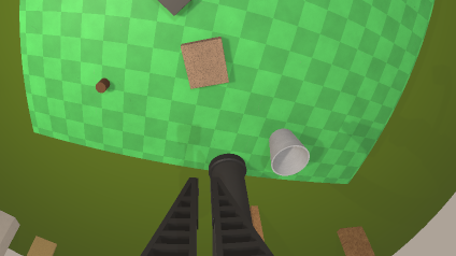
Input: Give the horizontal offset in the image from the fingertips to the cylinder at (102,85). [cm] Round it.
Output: 19 cm left
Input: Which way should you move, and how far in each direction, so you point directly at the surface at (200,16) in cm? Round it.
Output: 0 cm left and 8 cm up
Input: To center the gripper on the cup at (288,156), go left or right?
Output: right
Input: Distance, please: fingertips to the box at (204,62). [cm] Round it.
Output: 27 cm
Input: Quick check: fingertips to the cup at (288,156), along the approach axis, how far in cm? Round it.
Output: 26 cm
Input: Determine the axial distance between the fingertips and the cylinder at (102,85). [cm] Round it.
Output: 27 cm
